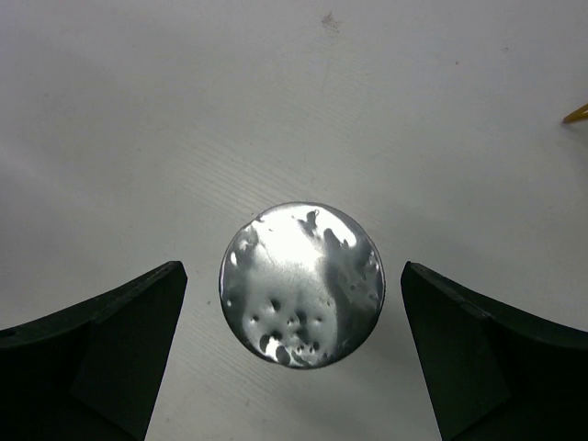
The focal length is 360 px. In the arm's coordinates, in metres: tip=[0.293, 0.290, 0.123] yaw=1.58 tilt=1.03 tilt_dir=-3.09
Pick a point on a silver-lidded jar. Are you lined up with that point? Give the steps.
Silver-lidded jar: pixel (300, 286)
Going straight down, the gripper lands at: (290, 269)
Error right in the image: about 0.006 m
Error up in the image: about -0.007 m
Image right, in the arm's axes = (cos(yaw), sin(yaw)) = (cos(1.58), sin(1.58)) = (-0.009, 1.000)
Image up, in the arm's axes = (-sin(yaw), cos(yaw)) = (-1.000, -0.009)
Move = error right * image right + error up * image up = 0.006 * (-0.009, 1.000) + (-0.007) * (-1.000, -0.009) = (0.007, 0.006) m
Goal = tip + move = (0.293, 0.290) + (0.007, 0.006) = (0.300, 0.296) m
Distance to move = sqrt(0.007^2 + 0.006^2) = 0.009 m
Lined up (within 0.02 m)? 0.009 < 0.02, so yes
